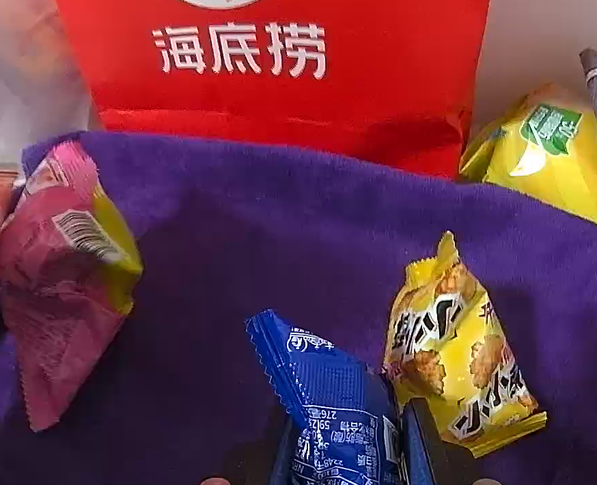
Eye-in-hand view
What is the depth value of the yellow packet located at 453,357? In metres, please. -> 0.122 metres.
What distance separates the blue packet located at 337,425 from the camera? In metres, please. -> 0.089 metres.
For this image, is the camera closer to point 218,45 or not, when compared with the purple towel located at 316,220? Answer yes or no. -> Yes.
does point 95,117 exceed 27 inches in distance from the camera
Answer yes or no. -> No.
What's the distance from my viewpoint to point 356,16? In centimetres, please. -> 15.4 centimetres.
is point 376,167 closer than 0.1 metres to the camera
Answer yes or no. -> No.
